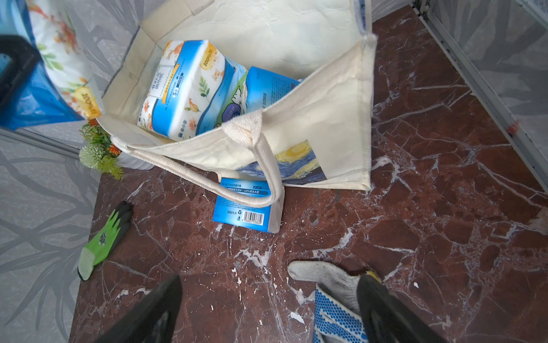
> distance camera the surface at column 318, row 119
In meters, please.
0.193
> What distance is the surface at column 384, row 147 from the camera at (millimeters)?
378
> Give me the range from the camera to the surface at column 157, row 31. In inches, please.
12.0
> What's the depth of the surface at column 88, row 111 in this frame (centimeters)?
17.6
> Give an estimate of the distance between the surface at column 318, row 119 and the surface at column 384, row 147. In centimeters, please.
25.9
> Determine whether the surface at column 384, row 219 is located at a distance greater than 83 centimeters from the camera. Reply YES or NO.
NO.
